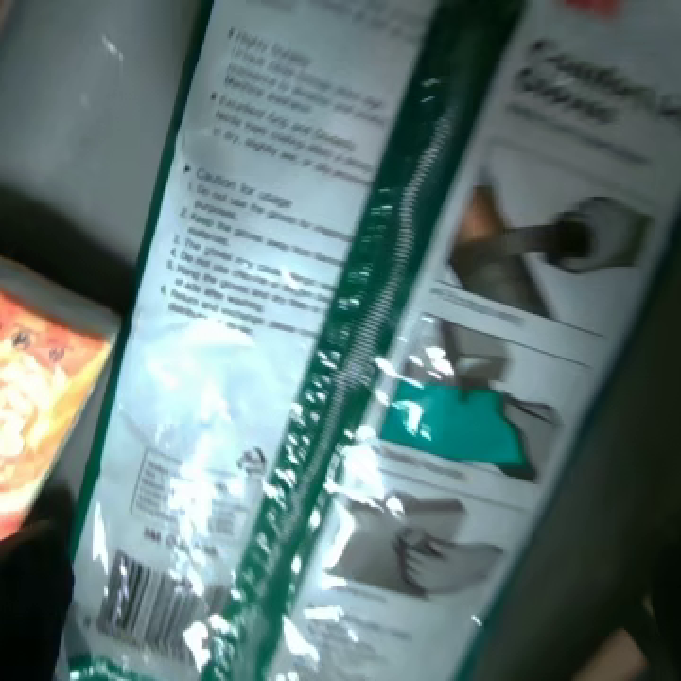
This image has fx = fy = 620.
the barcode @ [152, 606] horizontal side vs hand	Left
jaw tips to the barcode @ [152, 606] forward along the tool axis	2.6 in
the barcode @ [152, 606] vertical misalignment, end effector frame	Down by 3.5 in
